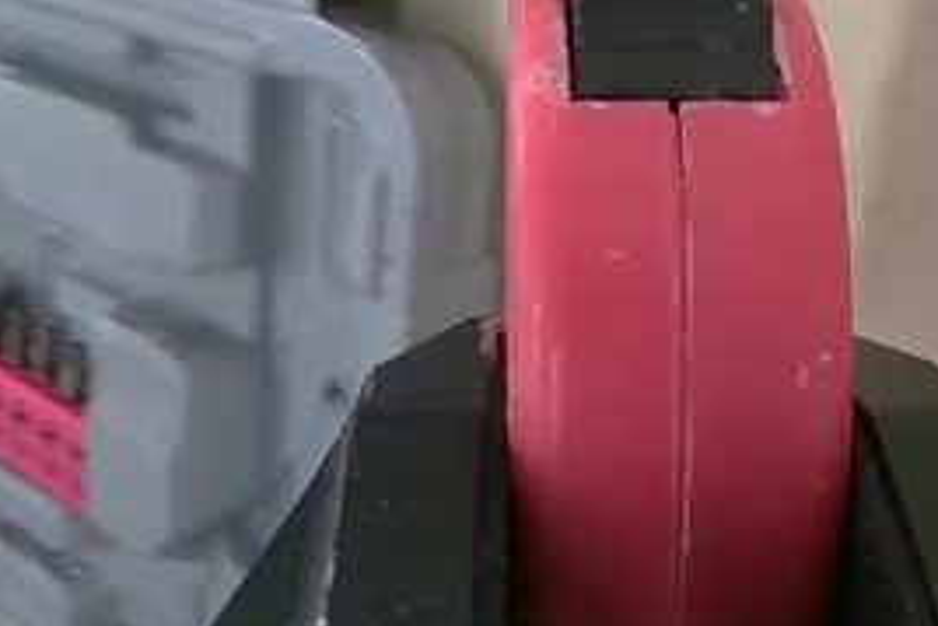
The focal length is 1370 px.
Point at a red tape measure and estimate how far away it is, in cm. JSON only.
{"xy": [652, 110], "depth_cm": 7.3}
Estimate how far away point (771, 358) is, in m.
0.068
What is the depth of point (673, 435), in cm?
6.8
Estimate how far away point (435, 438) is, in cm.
7.1
